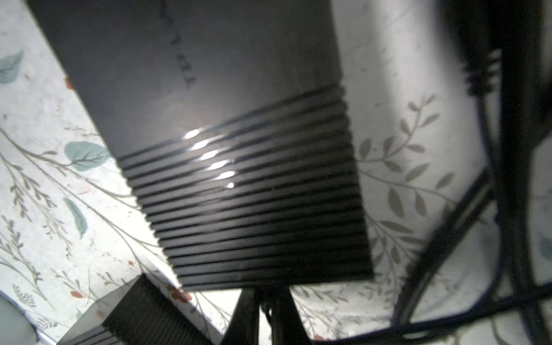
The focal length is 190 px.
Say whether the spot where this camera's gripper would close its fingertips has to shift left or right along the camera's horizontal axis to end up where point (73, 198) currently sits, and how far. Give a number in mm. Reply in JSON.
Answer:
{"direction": "left", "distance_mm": 105}

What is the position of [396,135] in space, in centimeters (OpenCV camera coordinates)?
(4.4, -1.0, 6.5)

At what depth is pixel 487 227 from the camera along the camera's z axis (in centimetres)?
7.0

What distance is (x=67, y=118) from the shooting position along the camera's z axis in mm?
87

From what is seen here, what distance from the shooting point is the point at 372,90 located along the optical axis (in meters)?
0.061

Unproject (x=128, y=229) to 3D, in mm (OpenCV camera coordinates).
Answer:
(-76, 32, 107)

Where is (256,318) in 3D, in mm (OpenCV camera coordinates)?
(-3, 50, 68)

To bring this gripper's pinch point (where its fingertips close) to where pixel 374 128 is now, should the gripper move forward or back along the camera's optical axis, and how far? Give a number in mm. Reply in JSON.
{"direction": "back", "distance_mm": 29}

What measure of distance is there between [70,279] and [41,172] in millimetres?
83

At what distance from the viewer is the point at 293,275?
0.221 ft

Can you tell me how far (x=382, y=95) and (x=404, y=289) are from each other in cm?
8.1

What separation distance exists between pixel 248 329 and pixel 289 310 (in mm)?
15

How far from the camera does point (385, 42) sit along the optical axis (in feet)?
0.184

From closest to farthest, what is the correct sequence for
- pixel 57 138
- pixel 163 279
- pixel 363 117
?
pixel 363 117, pixel 57 138, pixel 163 279

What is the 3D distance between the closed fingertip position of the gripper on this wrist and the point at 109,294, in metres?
0.114

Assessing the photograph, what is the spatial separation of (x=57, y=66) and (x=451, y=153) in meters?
0.151

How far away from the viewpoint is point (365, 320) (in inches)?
3.87

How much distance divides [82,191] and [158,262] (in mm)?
54

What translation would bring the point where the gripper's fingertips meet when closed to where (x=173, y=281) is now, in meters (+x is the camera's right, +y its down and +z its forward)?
(-0.054, 0.013, 0.021)

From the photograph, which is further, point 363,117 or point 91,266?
point 91,266

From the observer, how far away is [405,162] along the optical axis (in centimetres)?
6.7

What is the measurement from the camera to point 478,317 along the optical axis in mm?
80

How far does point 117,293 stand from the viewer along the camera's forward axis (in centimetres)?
11.8

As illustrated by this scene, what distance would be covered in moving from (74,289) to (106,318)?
0.251 ft

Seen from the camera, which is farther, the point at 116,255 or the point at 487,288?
the point at 116,255

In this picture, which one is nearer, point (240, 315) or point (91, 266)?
point (240, 315)

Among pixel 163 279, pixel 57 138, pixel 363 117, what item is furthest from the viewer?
pixel 163 279
